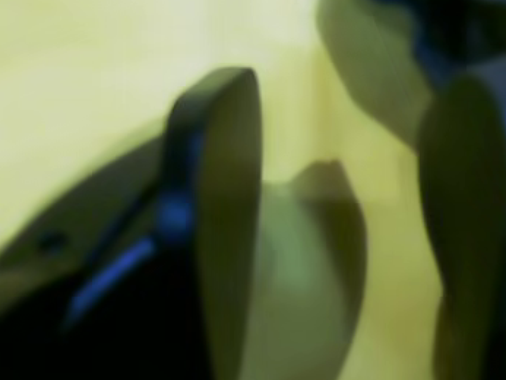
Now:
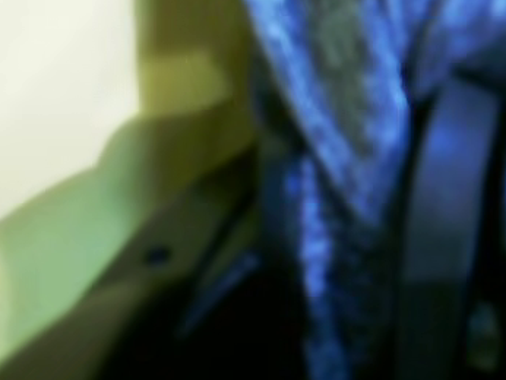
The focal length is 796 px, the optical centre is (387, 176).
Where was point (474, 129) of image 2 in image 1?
moved
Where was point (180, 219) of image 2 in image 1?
on the gripper
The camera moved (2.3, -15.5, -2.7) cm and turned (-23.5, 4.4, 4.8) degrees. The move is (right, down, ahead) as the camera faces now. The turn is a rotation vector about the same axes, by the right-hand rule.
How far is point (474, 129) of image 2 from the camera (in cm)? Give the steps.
Match in image 1: it moved, so can't triangulate
Depth ≈ 9.1 cm
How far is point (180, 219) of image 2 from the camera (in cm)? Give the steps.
Match in image 1: it moves with the camera, so can't triangulate
Depth ≈ 9.5 cm
